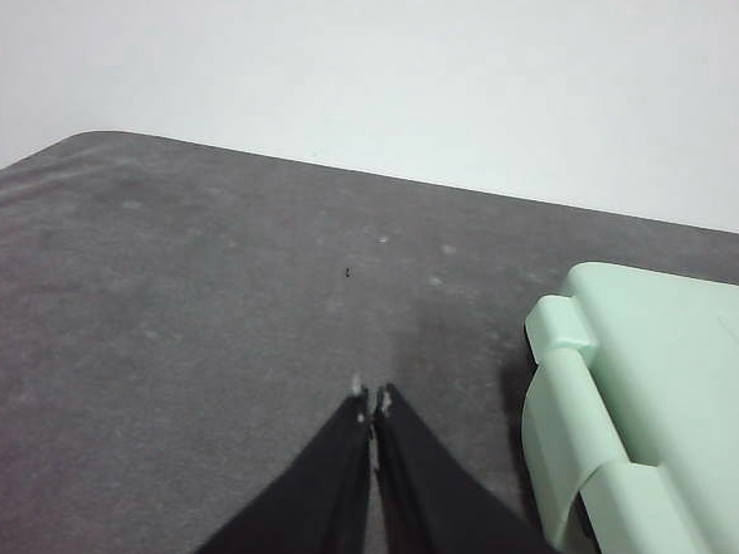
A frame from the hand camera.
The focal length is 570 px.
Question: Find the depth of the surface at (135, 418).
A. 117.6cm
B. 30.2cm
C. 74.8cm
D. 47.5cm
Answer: B.

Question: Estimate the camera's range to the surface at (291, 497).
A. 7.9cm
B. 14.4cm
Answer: A.

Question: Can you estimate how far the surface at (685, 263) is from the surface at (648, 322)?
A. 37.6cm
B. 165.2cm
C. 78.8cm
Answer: A.

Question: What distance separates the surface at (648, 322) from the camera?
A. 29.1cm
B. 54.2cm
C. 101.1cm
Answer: A.

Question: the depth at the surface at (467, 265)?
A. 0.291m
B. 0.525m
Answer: B.

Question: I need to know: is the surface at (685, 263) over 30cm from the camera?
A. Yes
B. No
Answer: A.

